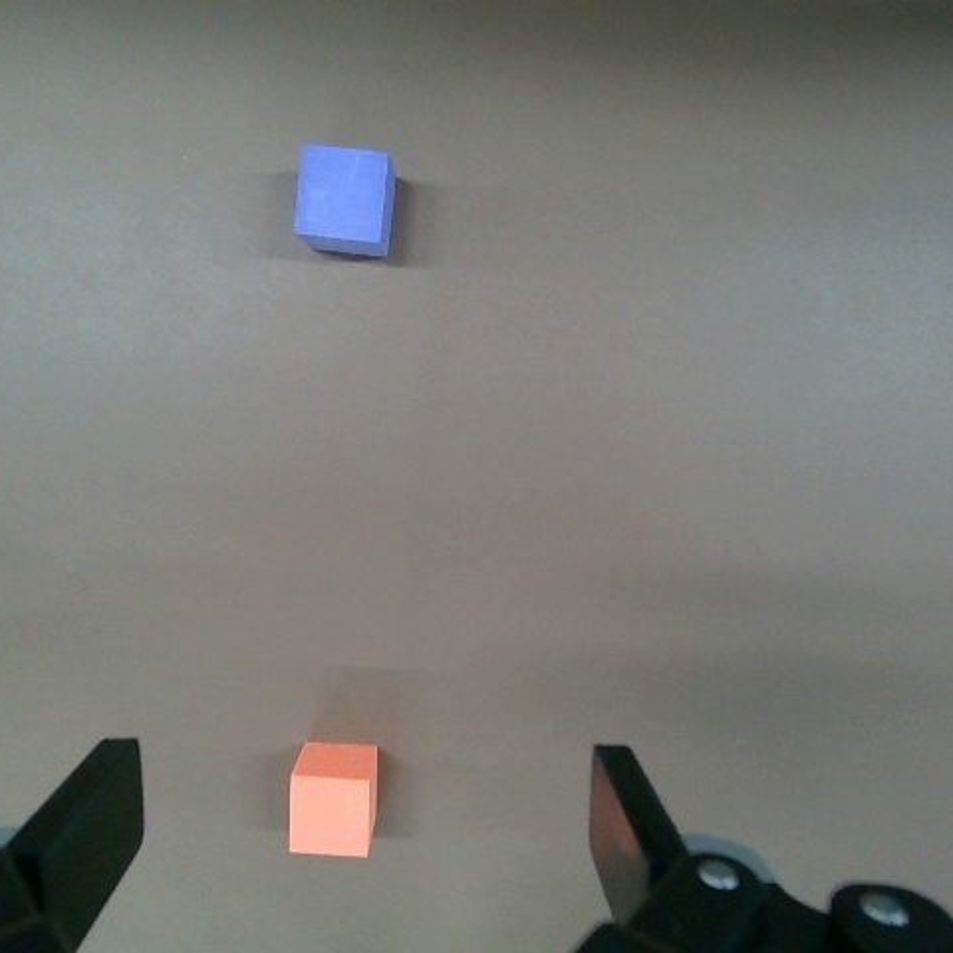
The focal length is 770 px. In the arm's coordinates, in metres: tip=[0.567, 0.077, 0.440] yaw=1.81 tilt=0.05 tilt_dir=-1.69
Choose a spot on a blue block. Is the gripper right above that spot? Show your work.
Blue block: at (346, 189)
Where the gripper would land: (431, 500)
Gap right in the image ≈ -0.054 m
Gap up in the image ≈ 0.221 m
Image right, in the arm's axes = (cos(yaw), sin(yaw)) = (cos(1.81), sin(1.81)) = (-0.237, 0.972)
Image up, in the arm's axes = (-sin(yaw), cos(yaw)) = (-0.972, -0.237)
Move = gap right * image right + gap up * image up = -0.054 * (-0.237, 0.972) + 0.221 * (-0.972, -0.237) = (-0.202, -0.105) m
New position = tip + move = (0.567, 0.077) + (-0.202, -0.105) = (0.365, -0.028) m
Distance to move = sqrt((-0.202)^2 + (-0.105)^2) = 0.228 m
Lined up (within 0.02 m)? 0.228 >= 0.02, so no
